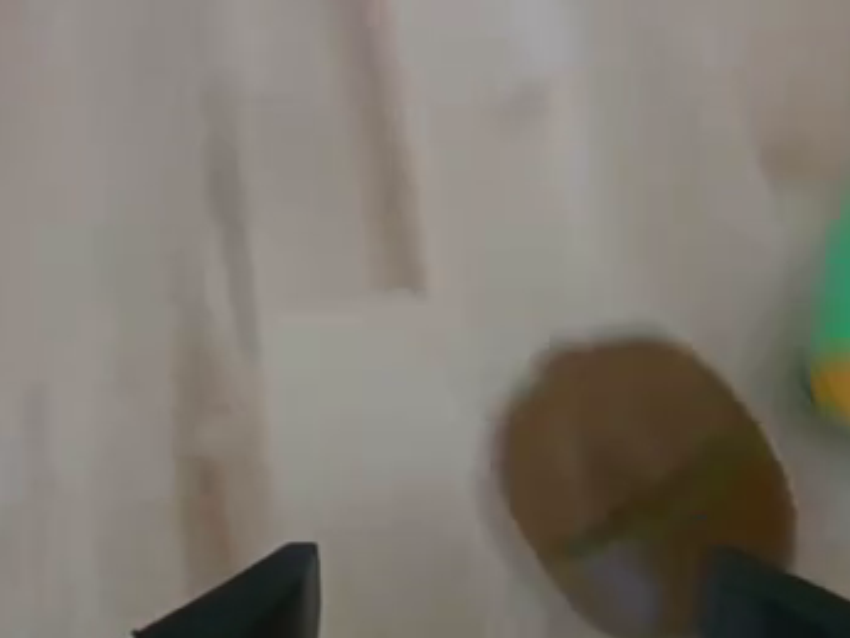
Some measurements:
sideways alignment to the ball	Right 1.3 inches.
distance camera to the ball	6.4 inches.
